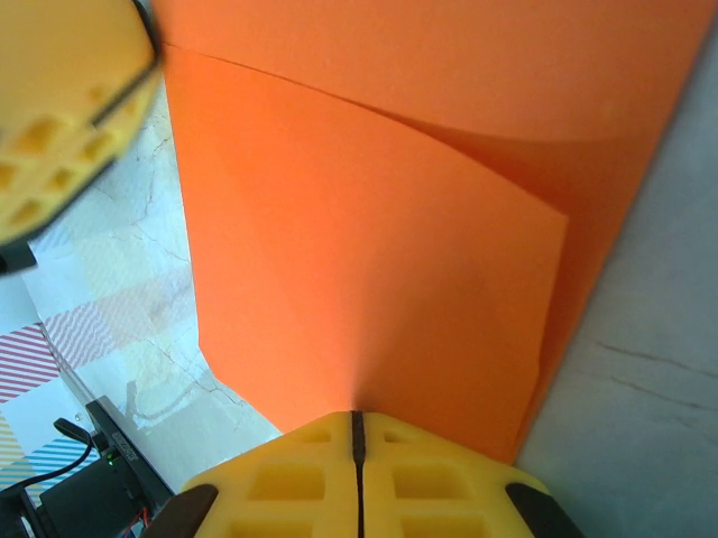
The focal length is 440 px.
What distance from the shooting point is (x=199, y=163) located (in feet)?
0.336

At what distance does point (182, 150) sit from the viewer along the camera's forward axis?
0.106 metres

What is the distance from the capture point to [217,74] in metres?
0.084

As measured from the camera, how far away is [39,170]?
0.300ft

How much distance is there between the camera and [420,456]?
70 millimetres

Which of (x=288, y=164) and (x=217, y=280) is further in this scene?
(x=217, y=280)

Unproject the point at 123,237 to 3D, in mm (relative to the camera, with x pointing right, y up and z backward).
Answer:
(-87, 13, -166)

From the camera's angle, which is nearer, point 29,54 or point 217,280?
point 29,54

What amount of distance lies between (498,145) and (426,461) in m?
0.048

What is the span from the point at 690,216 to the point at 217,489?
65 mm

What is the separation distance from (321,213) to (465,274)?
2.9 centimetres

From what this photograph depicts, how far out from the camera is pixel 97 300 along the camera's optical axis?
24.6cm

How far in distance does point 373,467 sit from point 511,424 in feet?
0.071

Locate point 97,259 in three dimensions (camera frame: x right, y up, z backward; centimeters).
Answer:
(-12.3, 0.5, -20.9)

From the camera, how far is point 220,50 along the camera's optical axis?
8.1 centimetres

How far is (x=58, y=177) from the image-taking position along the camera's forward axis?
0.100 meters

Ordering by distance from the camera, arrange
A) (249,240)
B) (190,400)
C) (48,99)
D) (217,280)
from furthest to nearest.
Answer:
(190,400) > (217,280) > (249,240) > (48,99)

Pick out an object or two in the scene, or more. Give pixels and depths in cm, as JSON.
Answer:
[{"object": "paper", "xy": [371, 246], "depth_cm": 7.2}]
